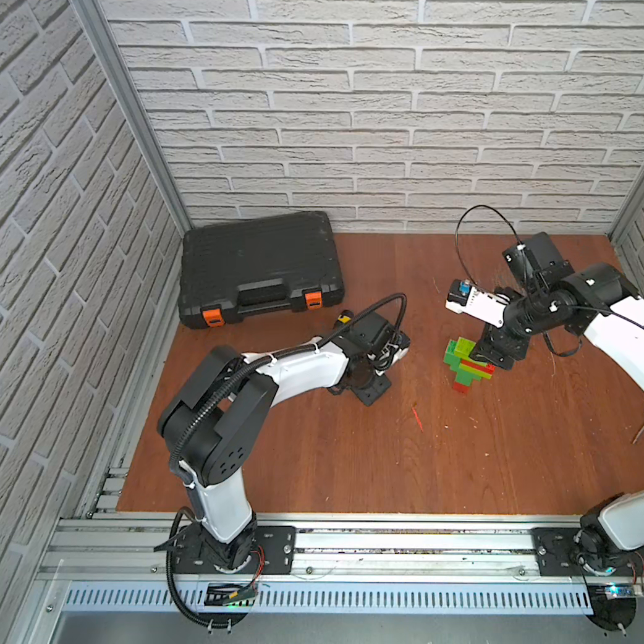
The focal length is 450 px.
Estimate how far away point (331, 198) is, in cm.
118.3
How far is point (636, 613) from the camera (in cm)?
71.1
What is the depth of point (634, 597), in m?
0.715
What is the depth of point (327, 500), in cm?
81.2
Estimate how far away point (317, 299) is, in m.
1.028
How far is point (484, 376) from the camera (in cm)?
85.1
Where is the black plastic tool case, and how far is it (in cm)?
(236, 272), 104.6 cm
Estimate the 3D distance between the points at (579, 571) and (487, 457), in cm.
22.3
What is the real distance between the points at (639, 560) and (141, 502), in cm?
86.1
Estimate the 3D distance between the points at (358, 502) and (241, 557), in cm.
21.4
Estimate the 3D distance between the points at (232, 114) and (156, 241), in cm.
37.1
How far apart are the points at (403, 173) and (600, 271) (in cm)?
68.0
